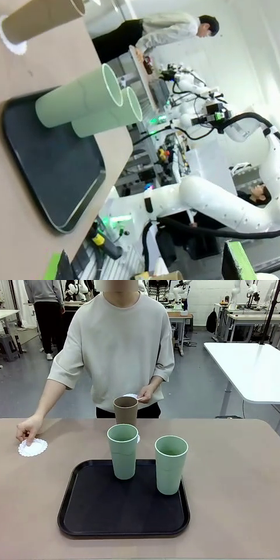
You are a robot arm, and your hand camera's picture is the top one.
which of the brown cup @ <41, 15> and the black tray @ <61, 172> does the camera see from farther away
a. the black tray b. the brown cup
a

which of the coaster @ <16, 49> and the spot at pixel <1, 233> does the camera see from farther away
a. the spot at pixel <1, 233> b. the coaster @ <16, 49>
b

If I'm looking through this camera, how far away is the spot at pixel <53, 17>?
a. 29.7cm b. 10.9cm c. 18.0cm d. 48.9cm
d

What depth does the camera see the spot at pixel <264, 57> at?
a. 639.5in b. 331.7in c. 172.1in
c

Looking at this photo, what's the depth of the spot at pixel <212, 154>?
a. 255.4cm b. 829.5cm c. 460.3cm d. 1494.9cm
a

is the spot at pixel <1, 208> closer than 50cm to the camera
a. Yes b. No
a

